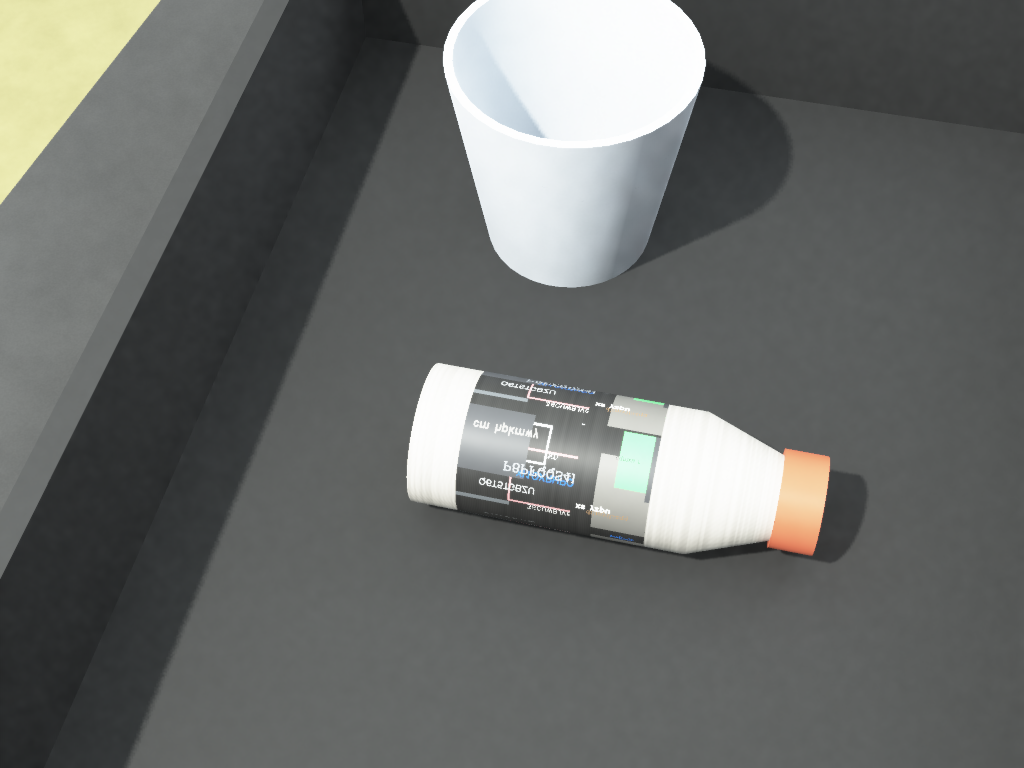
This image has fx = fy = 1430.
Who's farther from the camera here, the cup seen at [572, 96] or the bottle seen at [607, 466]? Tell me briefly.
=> The cup is further.
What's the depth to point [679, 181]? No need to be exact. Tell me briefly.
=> Approximately 0.54 m.
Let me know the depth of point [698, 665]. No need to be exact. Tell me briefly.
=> The depth is 0.42 m.
